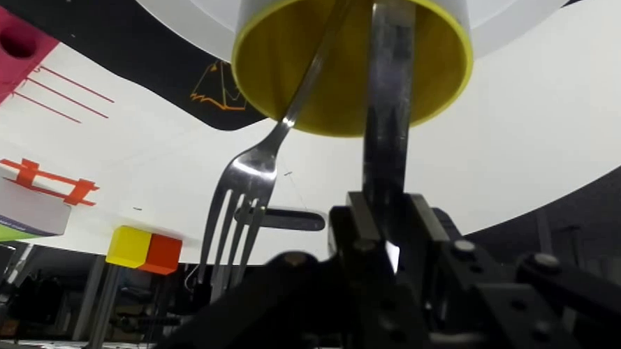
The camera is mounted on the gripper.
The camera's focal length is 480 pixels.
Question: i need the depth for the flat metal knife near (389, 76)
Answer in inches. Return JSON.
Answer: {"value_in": 6.2}

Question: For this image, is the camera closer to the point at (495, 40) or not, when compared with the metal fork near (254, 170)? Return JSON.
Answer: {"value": false}

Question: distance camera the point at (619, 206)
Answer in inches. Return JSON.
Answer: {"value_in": 86.0}

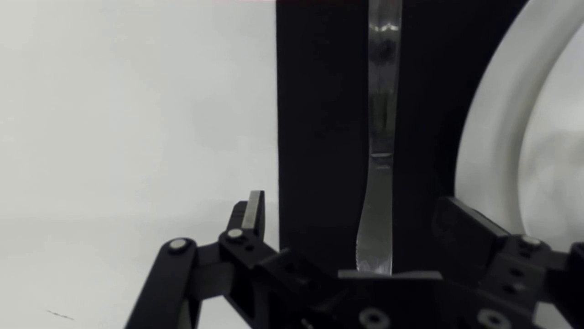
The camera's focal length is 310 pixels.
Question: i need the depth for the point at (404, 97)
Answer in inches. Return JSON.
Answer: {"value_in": 6.3}

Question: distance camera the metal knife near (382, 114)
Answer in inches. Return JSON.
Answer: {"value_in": 6.4}

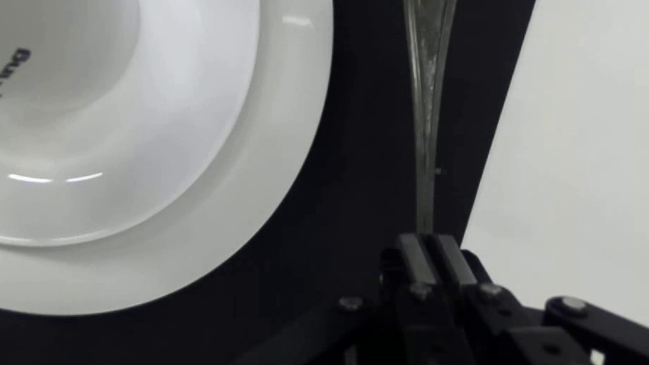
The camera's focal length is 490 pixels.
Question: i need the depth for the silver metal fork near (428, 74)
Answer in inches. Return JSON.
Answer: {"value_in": 6.5}

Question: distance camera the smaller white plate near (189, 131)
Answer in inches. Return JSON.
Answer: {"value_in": 7.8}

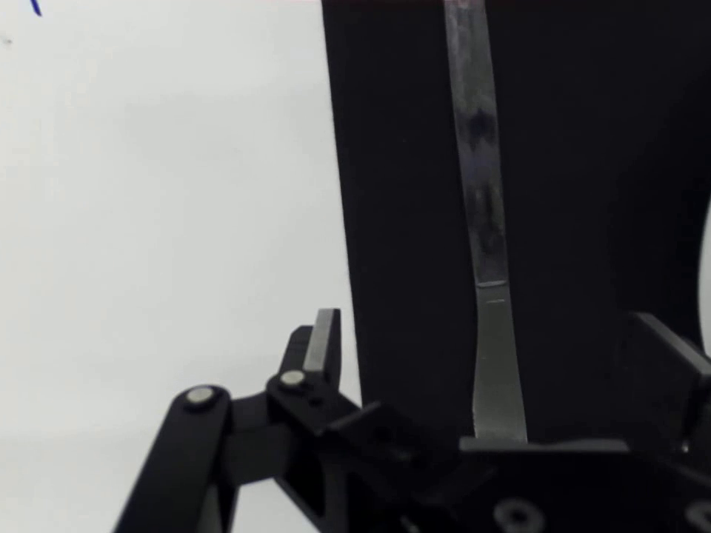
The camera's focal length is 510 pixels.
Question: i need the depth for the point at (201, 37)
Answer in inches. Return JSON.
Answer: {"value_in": 7.3}

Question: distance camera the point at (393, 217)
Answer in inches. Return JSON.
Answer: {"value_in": 7.7}

